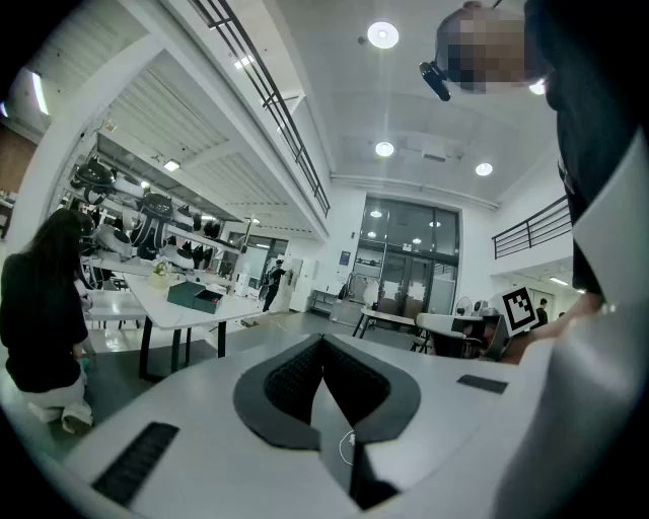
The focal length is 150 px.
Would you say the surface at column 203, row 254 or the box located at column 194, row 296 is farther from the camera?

the surface at column 203, row 254

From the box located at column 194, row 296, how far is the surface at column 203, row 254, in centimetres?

168.4 cm

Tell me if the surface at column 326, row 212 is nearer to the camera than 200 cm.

no

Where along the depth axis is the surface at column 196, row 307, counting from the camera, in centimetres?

61.7 cm

